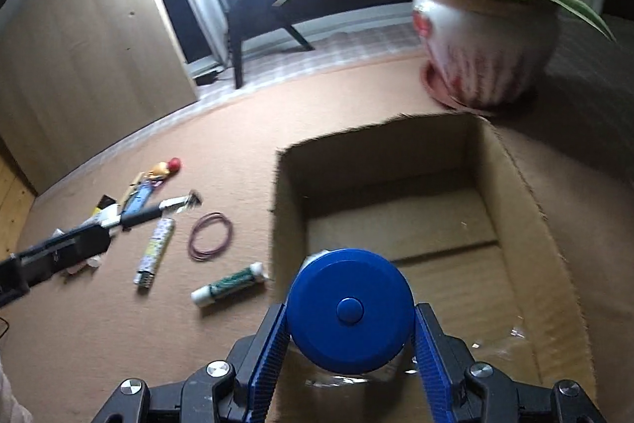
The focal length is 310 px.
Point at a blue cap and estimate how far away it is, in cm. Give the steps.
Pixel: (348, 304)
Edges: (286, 311), (414, 311)
Size in pixels = 414 − 286 = 128 px
True size ≈ 4.9 cm
Distance = focal length × true size / size in pixels = 310 × 4.9 / 128 = 11.9 cm
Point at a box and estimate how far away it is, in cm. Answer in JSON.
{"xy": [431, 192], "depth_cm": 25.8}
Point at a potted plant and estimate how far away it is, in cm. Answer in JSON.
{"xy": [486, 24], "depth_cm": 20.1}
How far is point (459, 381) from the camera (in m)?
0.071
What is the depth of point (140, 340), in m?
0.240
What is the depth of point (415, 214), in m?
0.251
